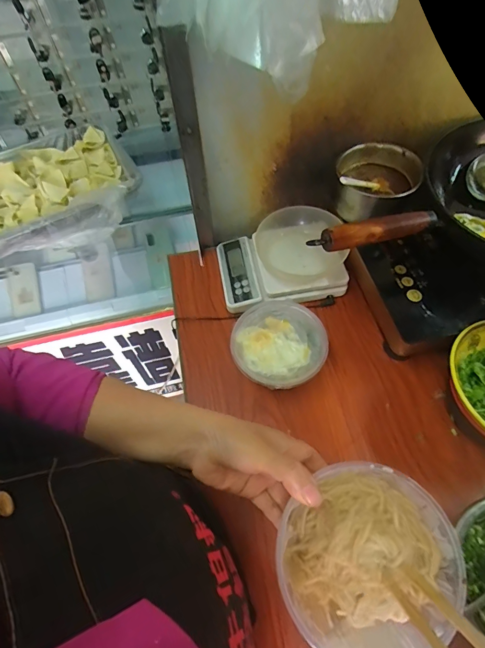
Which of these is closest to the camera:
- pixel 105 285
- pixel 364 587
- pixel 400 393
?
pixel 364 587

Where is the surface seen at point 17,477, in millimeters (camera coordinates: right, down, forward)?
(-119, 81, 191)

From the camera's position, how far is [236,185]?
0.657 m

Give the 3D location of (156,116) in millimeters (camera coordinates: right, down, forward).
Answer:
(-216, -523, 917)

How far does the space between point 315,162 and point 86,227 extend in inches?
18.15

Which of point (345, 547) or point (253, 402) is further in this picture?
point (253, 402)

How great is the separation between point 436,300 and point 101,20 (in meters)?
0.817

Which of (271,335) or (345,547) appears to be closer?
(345,547)

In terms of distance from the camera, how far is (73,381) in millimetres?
348

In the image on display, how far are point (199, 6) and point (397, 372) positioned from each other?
0.524 meters

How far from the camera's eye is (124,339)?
1.068 m

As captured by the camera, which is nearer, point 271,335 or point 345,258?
point 271,335

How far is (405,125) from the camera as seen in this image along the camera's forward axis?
0.603 m

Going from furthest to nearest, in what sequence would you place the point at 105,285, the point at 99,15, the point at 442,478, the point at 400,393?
the point at 105,285
the point at 99,15
the point at 400,393
the point at 442,478

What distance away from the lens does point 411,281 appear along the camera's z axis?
56.2cm

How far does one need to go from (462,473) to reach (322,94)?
576mm

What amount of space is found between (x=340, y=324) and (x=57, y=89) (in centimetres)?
79.9

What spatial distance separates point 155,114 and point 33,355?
0.785 m

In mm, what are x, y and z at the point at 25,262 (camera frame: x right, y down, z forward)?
(-602, -170, 1009)

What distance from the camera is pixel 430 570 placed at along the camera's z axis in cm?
28.7

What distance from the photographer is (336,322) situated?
655mm

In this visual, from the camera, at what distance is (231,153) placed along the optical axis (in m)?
0.607

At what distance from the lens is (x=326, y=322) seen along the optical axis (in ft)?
2.190
